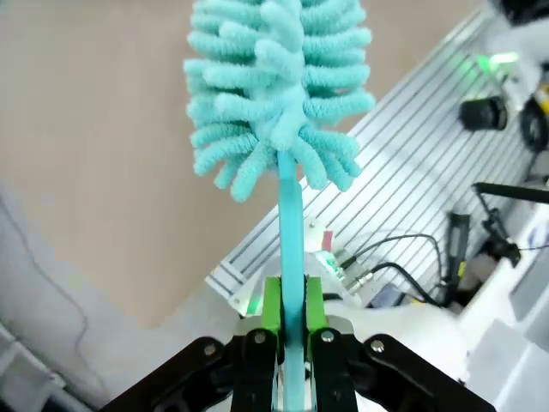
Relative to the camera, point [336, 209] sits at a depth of 0.619 m.
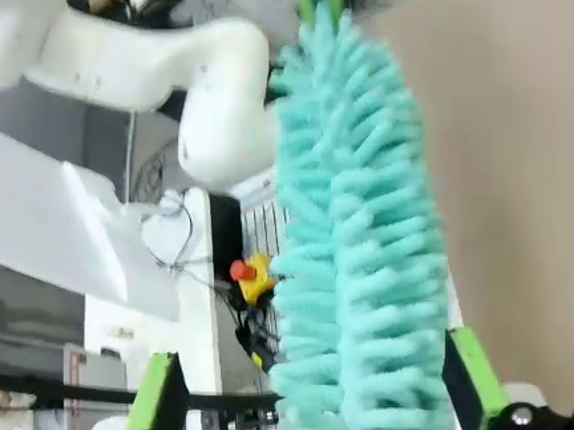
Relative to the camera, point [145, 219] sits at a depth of 1.132 m.
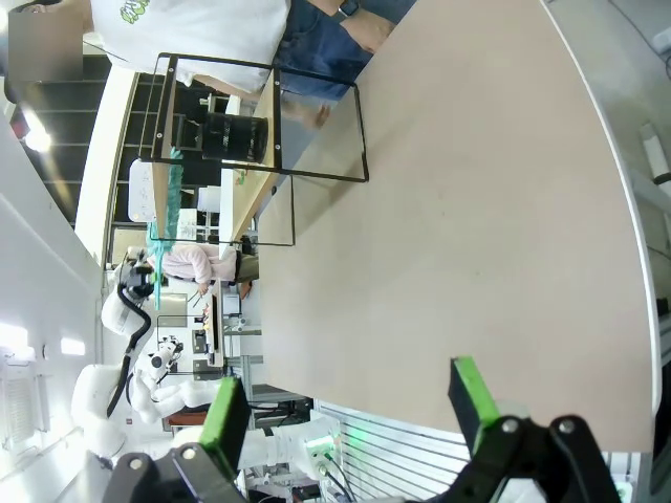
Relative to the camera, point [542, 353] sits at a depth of 0.301 m.
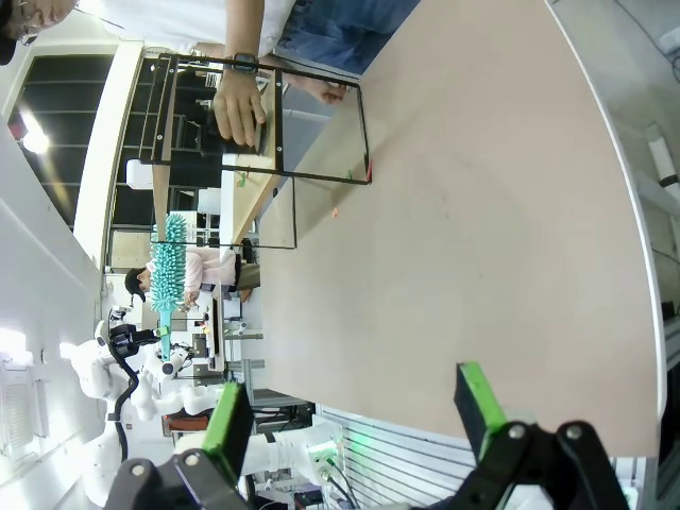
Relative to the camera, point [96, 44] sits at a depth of 4.299 m.
